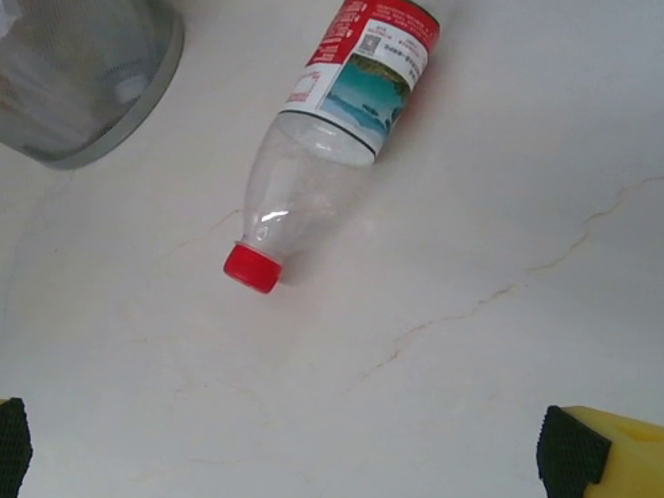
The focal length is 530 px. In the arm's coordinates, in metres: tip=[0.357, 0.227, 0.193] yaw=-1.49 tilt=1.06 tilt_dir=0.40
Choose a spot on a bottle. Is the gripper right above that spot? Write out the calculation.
Bottle: at (337, 119)
Spot straight below the gripper: (479, 488)
Offset right in the image ≈ -0.035 m
Offset up in the image ≈ 0.186 m
Image right, in the arm's axes = (cos(yaw), sin(yaw)) = (cos(-1.49), sin(-1.49)) = (0.081, -0.997)
Image up, in the arm's axes = (-sin(yaw), cos(yaw)) = (0.997, 0.081)
Move = offset right × image right + offset up × image up = -0.035 × (0.081, -0.997) + 0.186 × (0.997, 0.081) = (0.183, 0.050) m
Goal = tip + move = (0.357, 0.227) + (0.183, 0.050) = (0.540, 0.277) m
Length of the move = √(0.183² + 0.050²) = 0.190 m
Lined up (within 0.02 m)? 0.190 ≥ 0.02, so no
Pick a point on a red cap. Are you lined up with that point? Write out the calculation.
Red cap: at (250, 267)
Spot straight below the gripper: (479, 488)
Offset right in the image ≈ -0.097 m
Offset up in the image ≈ 0.114 m
Image right, in the arm's axes = (cos(yaw), sin(yaw)) = (cos(-1.49), sin(-1.49)) = (0.081, -0.997)
Image up, in the arm's axes = (-sin(yaw), cos(yaw)) = (0.997, 0.081)
Move = offset right × image right + offset up × image up = -0.097 × (0.081, -0.997) + 0.114 × (0.997, 0.081) = (0.106, 0.106) m
Goal = tip + move = (0.357, 0.227) + (0.106, 0.106) = (0.463, 0.333) m
Length of the move = √(0.106² + 0.106²) = 0.150 m
Lined up (within 0.02 m)? 0.150 ≥ 0.02, so no
